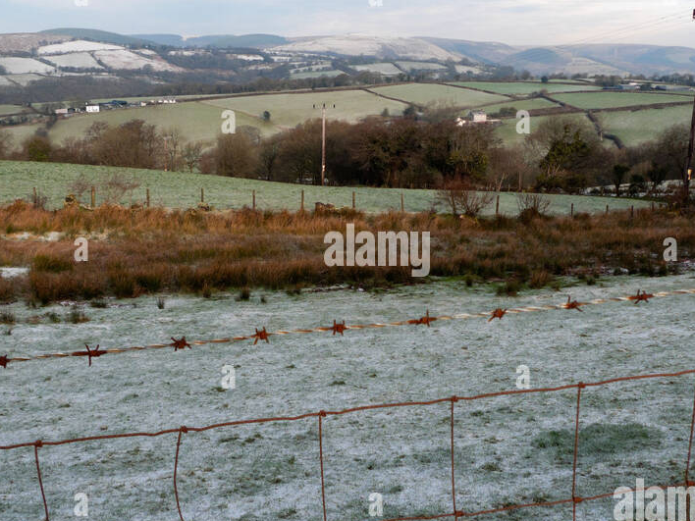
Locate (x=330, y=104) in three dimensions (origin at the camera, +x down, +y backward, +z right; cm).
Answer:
(-1589, -7674, -168)

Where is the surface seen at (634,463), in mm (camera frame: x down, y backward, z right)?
(1547, -5489, 2187)

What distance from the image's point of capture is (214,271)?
1414cm

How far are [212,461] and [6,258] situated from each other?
458 inches

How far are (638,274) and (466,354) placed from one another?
672 cm

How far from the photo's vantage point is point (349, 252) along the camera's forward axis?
16.9 metres

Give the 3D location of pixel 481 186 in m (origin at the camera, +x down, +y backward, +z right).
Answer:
(-4.10, -41.41, 7.52)

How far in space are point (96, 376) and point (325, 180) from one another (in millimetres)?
40483

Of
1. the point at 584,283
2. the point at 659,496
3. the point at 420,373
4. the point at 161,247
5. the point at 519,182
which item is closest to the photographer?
the point at 659,496

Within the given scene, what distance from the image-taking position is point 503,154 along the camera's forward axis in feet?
150

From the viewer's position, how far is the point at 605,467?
545cm

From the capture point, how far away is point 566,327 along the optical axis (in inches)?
394

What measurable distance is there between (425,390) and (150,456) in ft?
9.25

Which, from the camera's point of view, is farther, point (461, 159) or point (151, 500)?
point (461, 159)

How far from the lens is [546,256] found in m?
15.8

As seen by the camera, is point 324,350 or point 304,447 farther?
point 324,350

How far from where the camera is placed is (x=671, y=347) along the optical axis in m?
8.67

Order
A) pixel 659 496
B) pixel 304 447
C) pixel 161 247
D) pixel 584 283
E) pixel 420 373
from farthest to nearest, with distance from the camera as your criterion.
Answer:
pixel 161 247 → pixel 584 283 → pixel 420 373 → pixel 304 447 → pixel 659 496

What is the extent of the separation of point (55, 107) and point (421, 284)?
73.6 meters

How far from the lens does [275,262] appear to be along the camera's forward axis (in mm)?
15055

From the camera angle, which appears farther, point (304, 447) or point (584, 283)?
point (584, 283)

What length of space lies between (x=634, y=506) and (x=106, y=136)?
162 feet

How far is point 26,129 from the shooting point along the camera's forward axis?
63.7 meters
